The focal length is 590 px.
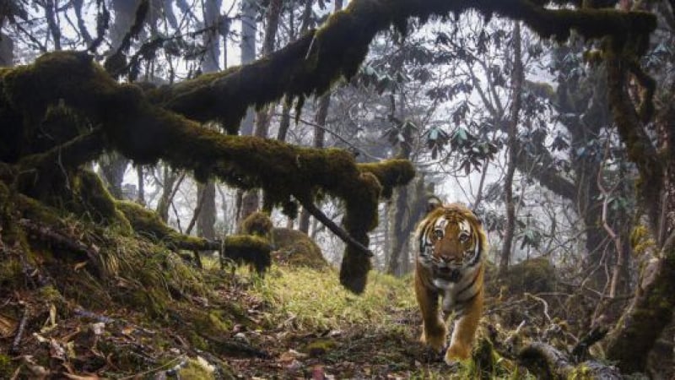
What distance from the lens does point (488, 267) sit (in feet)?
44.0

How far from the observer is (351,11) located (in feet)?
18.3

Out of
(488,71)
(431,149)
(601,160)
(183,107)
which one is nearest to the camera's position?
(183,107)

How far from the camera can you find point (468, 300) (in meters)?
5.40

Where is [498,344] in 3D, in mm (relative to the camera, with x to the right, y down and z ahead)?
(1362, 1312, 5012)

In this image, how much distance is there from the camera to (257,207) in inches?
456

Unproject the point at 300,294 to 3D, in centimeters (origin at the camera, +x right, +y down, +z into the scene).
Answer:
(-51, 146, 827)

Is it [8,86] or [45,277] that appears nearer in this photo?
[45,277]

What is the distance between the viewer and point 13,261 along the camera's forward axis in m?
3.64

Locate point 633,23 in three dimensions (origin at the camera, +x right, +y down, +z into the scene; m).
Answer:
(3.02, -1.70, 6.04)

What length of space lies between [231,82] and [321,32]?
42.8 inches

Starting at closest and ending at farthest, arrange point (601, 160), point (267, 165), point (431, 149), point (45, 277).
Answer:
point (45, 277)
point (267, 165)
point (431, 149)
point (601, 160)

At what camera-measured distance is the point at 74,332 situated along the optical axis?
125 inches

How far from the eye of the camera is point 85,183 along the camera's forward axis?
6605mm

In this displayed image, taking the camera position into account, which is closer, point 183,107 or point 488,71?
point 183,107

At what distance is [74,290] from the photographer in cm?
406

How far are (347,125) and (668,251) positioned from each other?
18.1 meters

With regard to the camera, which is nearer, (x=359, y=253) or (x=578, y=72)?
(x=359, y=253)

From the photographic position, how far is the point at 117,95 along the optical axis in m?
5.09

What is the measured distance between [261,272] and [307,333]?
2.59 m

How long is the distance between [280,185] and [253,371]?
1.60 metres

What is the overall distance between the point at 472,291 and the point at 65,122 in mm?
4318

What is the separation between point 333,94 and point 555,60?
265 inches
